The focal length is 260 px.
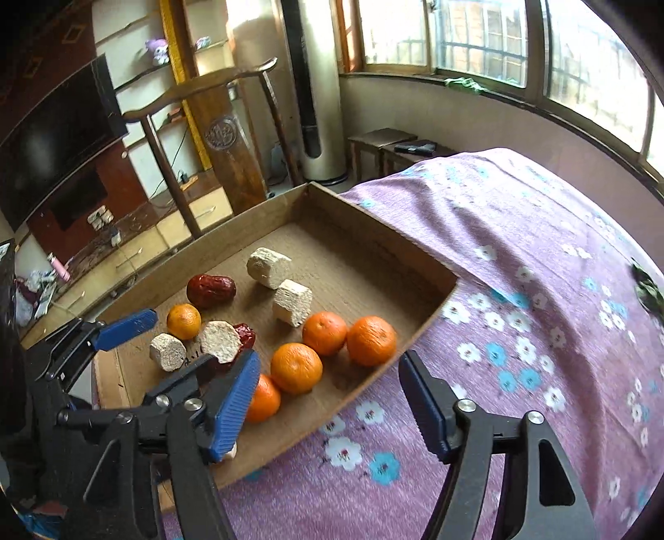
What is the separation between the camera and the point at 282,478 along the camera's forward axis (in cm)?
12.9

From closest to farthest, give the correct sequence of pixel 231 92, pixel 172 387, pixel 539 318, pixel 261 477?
pixel 172 387, pixel 261 477, pixel 539 318, pixel 231 92

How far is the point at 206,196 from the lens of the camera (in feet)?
4.675

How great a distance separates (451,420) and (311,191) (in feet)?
0.898

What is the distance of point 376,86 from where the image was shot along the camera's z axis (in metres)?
1.365

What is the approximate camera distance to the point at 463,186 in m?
0.357

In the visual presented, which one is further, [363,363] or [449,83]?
[449,83]

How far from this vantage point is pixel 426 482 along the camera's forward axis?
0.117m

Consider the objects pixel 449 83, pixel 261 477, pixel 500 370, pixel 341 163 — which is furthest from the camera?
pixel 341 163

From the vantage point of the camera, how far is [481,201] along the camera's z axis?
13.02 inches

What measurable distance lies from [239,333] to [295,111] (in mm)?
1800

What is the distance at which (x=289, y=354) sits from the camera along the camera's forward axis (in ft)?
0.530

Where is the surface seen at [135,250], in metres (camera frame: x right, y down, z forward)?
(-1.252, -0.151, 1.272)

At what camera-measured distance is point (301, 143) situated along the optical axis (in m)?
1.707

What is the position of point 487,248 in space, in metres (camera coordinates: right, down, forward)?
(0.180, -0.027, 0.256)

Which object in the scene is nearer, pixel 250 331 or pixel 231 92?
pixel 250 331

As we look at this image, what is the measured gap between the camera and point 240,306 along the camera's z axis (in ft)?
0.733

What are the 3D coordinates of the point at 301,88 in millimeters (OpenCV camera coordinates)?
(-199, -1218, 1386)

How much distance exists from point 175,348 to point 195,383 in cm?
8.7

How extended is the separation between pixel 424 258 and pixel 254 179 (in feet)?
2.120

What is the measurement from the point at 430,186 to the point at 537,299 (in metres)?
0.210

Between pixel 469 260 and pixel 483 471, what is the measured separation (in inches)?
9.78

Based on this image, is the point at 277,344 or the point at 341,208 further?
the point at 341,208
